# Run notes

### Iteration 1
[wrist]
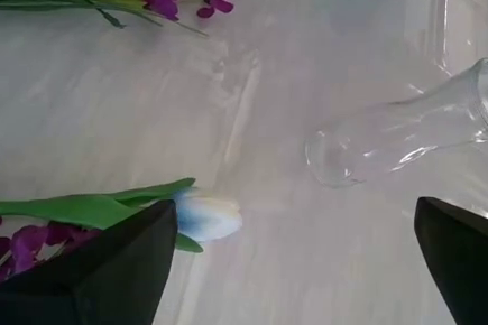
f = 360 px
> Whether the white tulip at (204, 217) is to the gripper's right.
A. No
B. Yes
A. No

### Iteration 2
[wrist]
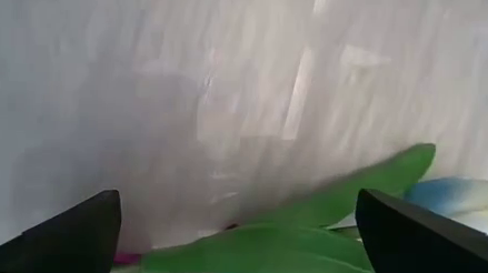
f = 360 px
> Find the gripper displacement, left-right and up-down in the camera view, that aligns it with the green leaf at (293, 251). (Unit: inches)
right 0.7 inches, down 0.5 inches
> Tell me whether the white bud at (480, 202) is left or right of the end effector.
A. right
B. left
A. right
